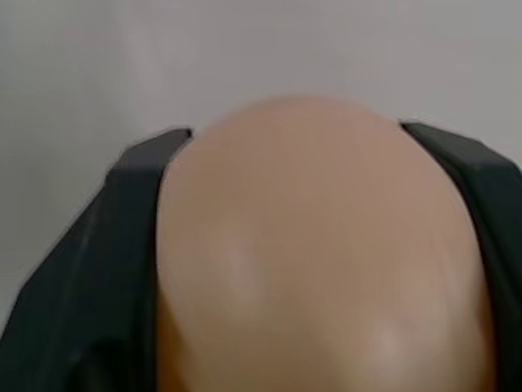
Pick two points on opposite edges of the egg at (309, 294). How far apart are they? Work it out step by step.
Physical span ≈ 3.3 cm
Edges: (158, 294), (486, 294)
Span in pixels = 486 - 158 = 328 px
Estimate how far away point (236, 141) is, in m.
0.073
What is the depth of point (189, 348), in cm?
6.0
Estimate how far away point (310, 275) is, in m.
0.059
